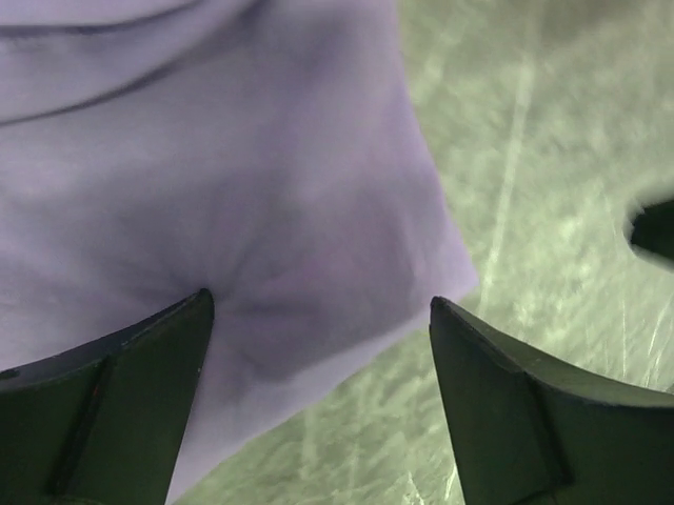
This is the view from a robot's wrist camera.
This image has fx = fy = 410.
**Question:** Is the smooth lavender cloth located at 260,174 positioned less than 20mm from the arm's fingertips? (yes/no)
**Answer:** no

